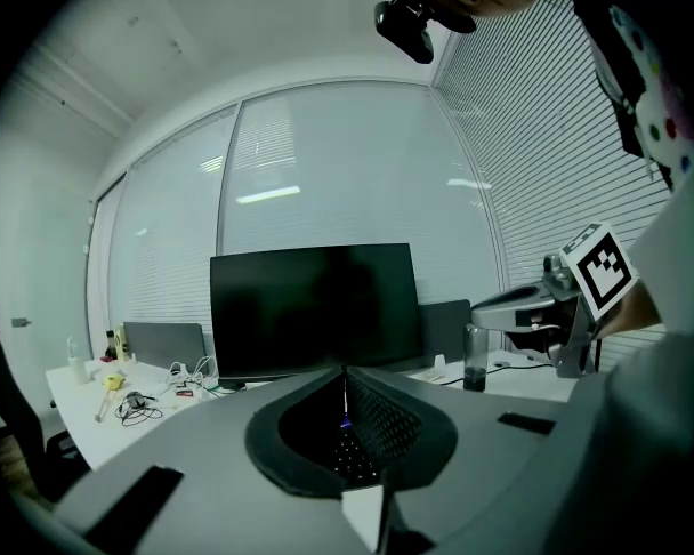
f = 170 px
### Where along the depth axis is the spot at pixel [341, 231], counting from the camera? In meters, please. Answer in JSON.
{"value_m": 0.663}

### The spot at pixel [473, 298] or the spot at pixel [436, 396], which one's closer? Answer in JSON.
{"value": "spot at pixel [436, 396]"}

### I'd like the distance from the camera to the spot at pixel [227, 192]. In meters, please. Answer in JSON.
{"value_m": 0.696}

